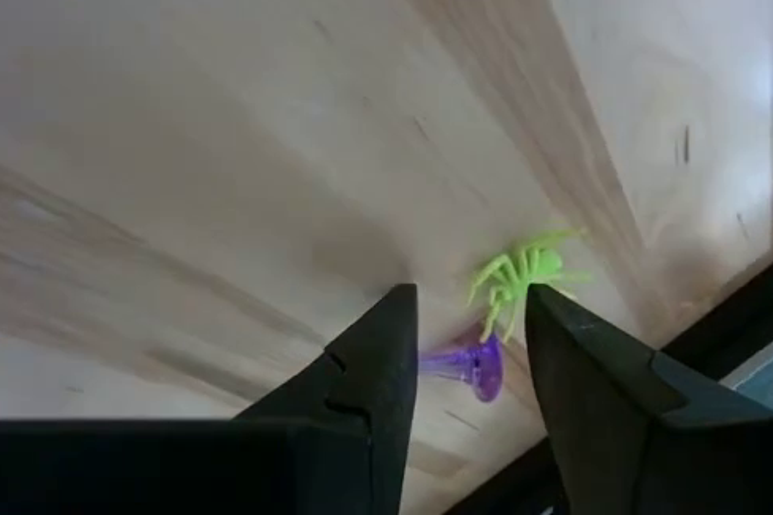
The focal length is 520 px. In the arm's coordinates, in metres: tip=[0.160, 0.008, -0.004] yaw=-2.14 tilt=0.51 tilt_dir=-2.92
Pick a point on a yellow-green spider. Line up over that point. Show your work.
Yellow-green spider: pixel (525, 268)
Spot straight below the gripper: (465, 279)
Offset right in the image ≈ 0.015 m
Offset up in the image ≈ -0.001 m
Image right, in the arm's axes = (cos(yaw), sin(yaw)) = (cos(-2.14), sin(-2.14)) = (-0.539, -0.842)
Image up, in the arm's axes = (-sin(yaw), cos(yaw)) = (0.842, -0.539)
Move = offset right × image right + offset up × image up = 0.015 × (-0.539, -0.842) + (-0.001) × (0.842, -0.539) = (-0.009, -0.012) m
Target = tip + move = (0.160, 0.008) + (-0.009, -0.012) = (0.151, -0.004) m
Distance to move = √((-0.009)² + (-0.012)²) = 0.015 m
Already lined up (within 0.02 m)? 0.015 < 0.02, so yes
